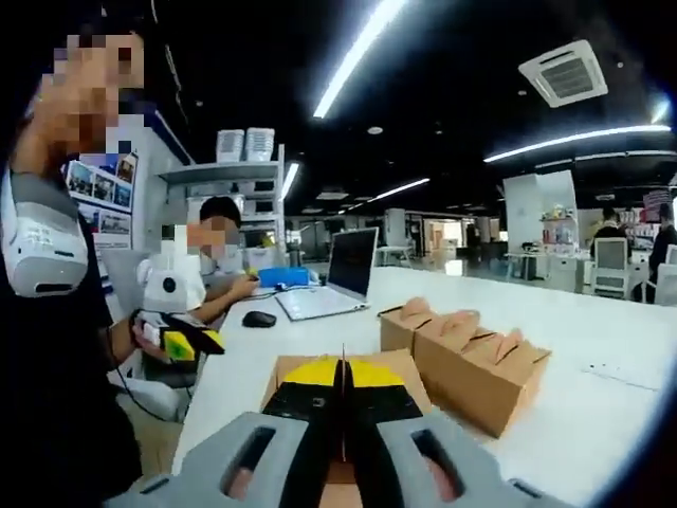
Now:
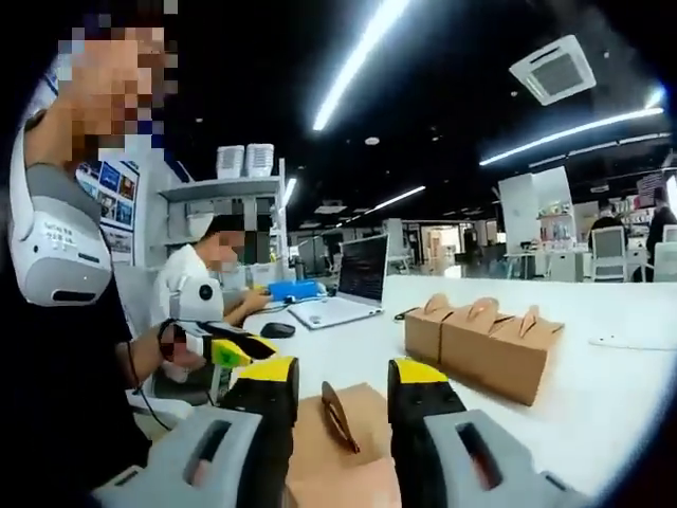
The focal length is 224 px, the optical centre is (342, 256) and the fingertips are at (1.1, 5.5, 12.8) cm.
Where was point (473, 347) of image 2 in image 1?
[443, 363]
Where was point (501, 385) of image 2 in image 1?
[470, 410]
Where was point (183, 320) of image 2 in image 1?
[148, 310]
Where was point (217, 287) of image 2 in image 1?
[184, 278]
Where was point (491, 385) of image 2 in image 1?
[459, 407]
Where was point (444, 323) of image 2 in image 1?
[417, 332]
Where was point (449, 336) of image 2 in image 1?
[420, 346]
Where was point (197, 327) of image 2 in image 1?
[159, 318]
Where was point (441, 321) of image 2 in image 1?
[415, 329]
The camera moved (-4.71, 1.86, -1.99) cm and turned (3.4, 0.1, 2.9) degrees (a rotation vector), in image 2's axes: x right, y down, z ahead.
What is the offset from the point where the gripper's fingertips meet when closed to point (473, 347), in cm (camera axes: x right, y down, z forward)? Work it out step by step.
Match in image 1: (443, 363)
Lens distortion: too large to triangulate
Depth ≈ 26.4 cm
Right of the camera ≈ 19.0 cm
Down from the camera ≈ 13.3 cm
Offset = (right, down, depth) - fingertips = (19.0, 13.3, 26.4) - (1.1, 5.5, 12.8) = (17.9, 7.8, 13.6) cm
Would the fingertips close on that exact spot? no
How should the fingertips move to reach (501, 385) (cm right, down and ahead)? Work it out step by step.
Match in image 1: (470, 410)
Lens distortion: large, but it has little effect on this depth
Without the rotation = (470, 410) rotated by (-3.4, -0.1, -2.9) degrees = (483, 423)
Shift in y = 423 - 385 = 38 px
Pixels from centre = 423 - 256 = 167 px
Depth = (focal length × move down - pixels from centre × move ahead) / shift = (224 × 1.86 - 167 × (-1.99)) / 38 = (416.64 - (-332.33)) / 38 = 748.97 / 38 = 19.7 cm
Right of the camera ≈ 20.8 cm
Down from the camera ≈ 16.9 cm
Offset = (right, down, depth) - fingertips = (20.8, 16.9, 19.7) - (1.1, 5.5, 12.8) = (19.7, 11.4, 6.9) cm
Would the fingertips close on that exact spot? no
